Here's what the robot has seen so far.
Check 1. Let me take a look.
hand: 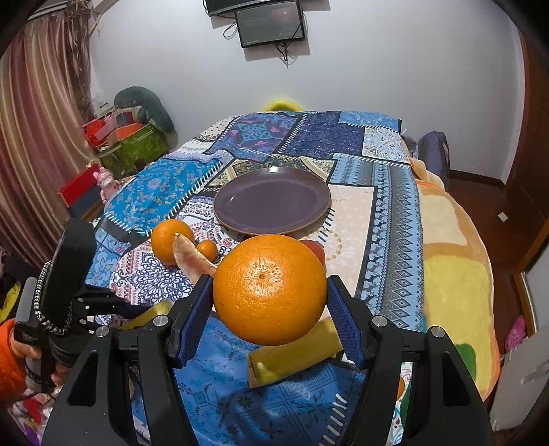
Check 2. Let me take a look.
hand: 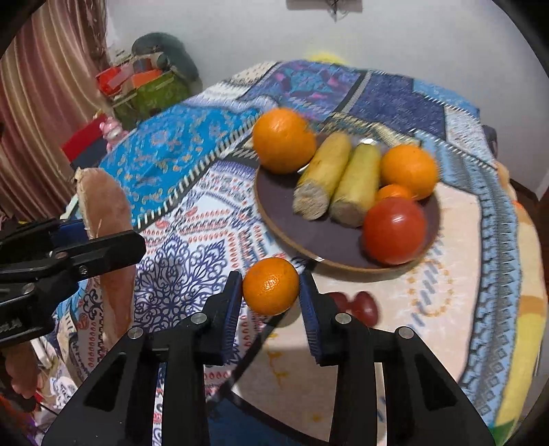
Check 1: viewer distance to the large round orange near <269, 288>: 9.4 cm
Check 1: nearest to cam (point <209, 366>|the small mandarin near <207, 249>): Point <209, 366>
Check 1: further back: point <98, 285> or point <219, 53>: Point <219, 53>
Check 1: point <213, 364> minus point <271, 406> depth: 3.9 cm
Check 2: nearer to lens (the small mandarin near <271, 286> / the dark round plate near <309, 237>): The small mandarin
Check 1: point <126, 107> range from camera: 120.4 cm
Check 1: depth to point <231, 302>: 9.4 cm
